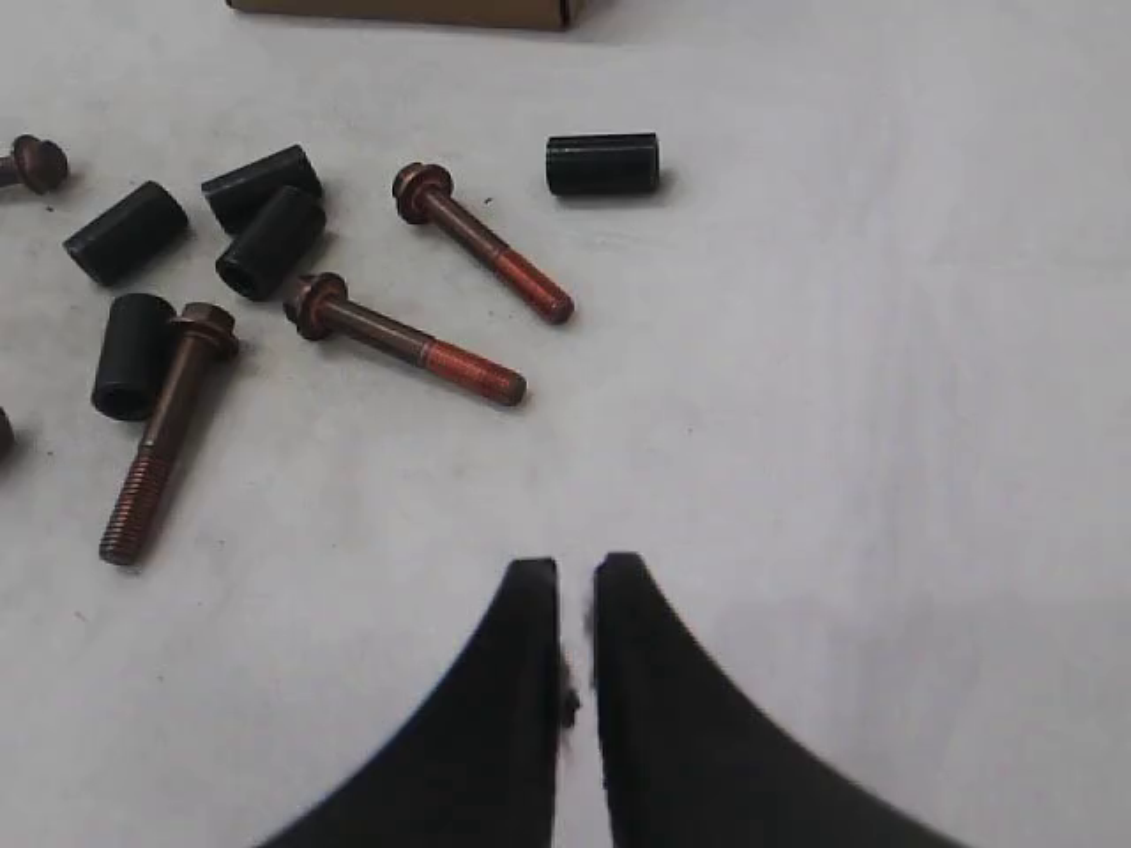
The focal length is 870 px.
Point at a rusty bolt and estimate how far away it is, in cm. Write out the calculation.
Pixel: (320, 308)
Endpoints: (296, 293), (499, 404)
Span in the image = √((499 − 296)² + (404 − 293)²) = 231 px
True span ≈ 6.5 cm
Distance = focal length × true span ÷ span in the image = 870 × 6.5 ÷ 231 = 24.5 cm
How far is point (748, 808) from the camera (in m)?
0.069
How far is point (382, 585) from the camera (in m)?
0.202
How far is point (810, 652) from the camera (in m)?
0.182
